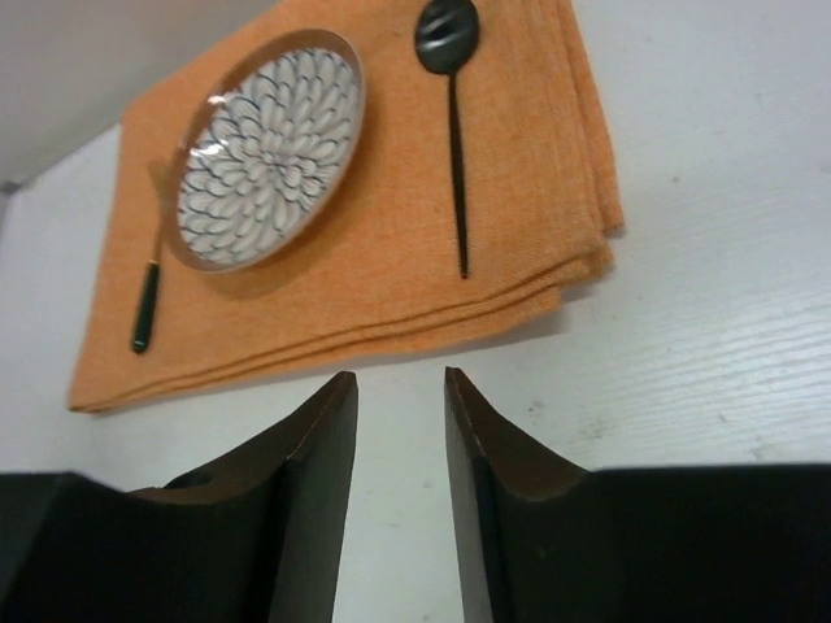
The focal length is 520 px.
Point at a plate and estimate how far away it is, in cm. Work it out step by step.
Location: (266, 148)
Opposite edges: (194, 267), (337, 35)
Size in the image = sqrt((337 - 194)^2 + (267 - 35)^2) = 273 px
Real size: about 19.9 cm
Distance = focal length * real size / size in the image = 520 * 19.9 / 273 = 37.9 cm
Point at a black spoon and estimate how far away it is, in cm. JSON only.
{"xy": [448, 22], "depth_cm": 33.6}
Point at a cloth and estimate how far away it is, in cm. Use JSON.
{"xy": [370, 284], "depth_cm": 31.4}
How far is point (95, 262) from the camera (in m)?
0.54
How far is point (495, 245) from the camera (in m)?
0.28
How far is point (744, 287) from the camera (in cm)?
22.6
